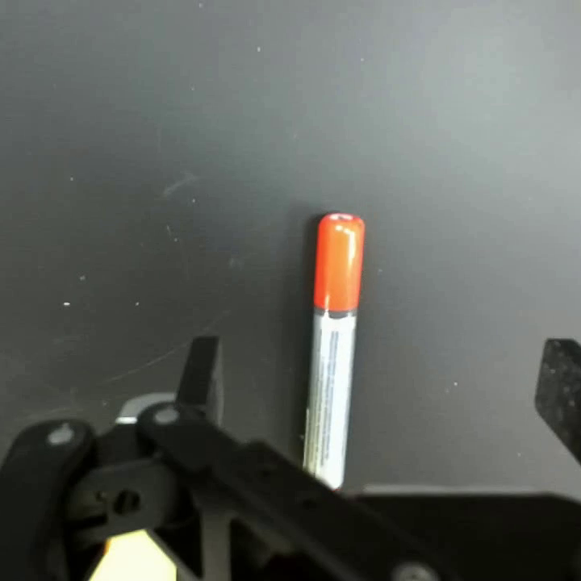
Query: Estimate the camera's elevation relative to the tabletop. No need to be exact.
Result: Approx. 23 cm.
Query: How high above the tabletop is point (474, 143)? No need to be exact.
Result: Approx. 0 cm.
